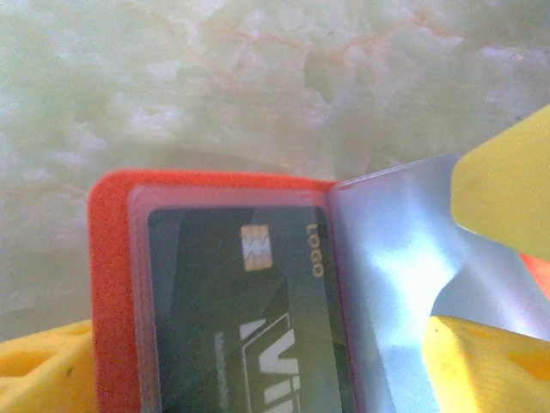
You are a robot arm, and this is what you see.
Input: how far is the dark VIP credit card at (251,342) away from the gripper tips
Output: 1.4 cm.
